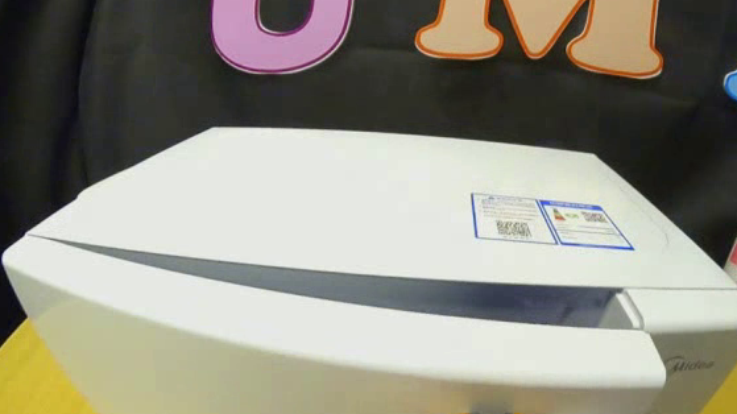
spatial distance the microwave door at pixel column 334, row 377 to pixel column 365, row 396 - 1.3 centimetres.
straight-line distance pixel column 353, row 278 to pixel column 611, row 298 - 10.8 centimetres.
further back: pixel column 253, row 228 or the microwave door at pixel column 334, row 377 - Pixel column 253, row 228.
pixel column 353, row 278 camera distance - 16.5 centimetres.
